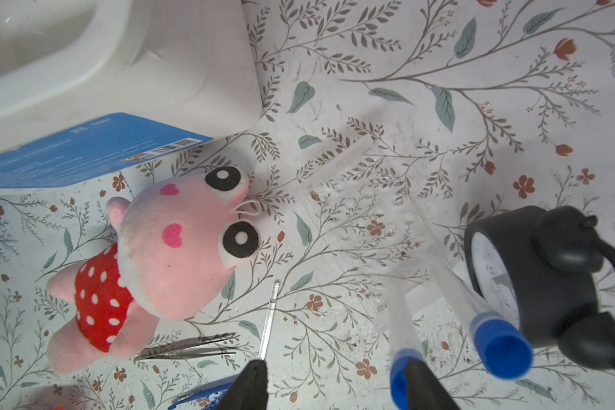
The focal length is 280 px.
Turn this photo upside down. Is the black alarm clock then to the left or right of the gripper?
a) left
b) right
a)
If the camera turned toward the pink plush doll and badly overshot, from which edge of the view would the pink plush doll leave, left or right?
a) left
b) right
b)
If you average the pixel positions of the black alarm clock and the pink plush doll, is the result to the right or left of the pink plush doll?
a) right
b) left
a)
